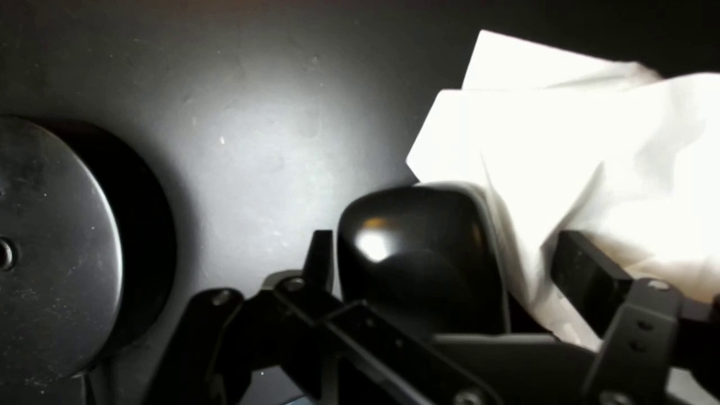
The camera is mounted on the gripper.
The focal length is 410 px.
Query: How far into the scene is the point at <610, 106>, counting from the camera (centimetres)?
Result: About 13 cm.
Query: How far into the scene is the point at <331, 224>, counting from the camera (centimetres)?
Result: About 18 cm.
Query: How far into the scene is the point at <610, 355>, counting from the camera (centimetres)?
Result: About 8 cm.
